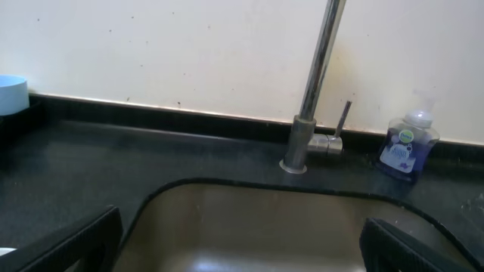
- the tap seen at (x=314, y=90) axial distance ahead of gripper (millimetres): 261
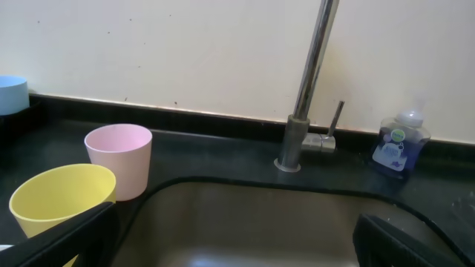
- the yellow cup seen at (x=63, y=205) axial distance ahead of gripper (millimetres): 80
